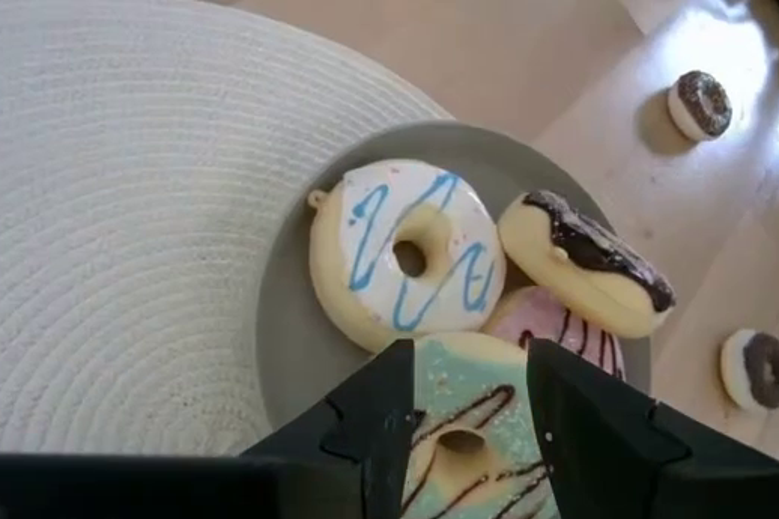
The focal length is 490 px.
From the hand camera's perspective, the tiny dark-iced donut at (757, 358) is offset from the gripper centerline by 96 mm down.
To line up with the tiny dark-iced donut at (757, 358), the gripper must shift right.
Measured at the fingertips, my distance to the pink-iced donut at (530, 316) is 108 mm.
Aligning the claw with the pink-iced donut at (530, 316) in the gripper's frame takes 40 mm right and 33 mm down.
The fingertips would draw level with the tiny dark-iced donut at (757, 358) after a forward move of 168 mm.
